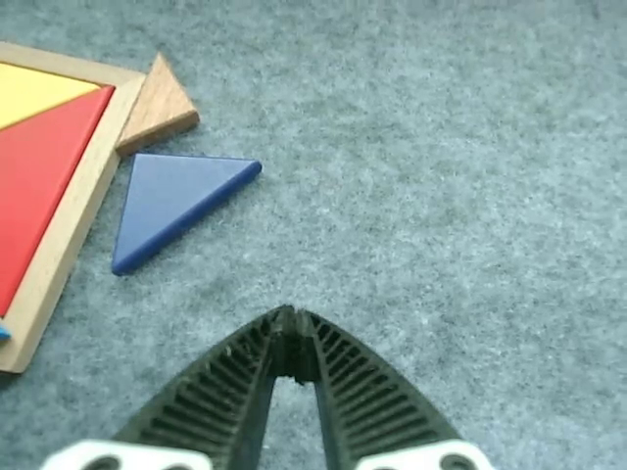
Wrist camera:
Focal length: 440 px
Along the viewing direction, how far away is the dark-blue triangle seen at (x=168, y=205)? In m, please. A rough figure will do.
~0.16 meters.

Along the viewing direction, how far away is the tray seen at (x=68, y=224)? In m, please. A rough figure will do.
~0.16 meters.

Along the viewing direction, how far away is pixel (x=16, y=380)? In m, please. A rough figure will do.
~0.14 meters.

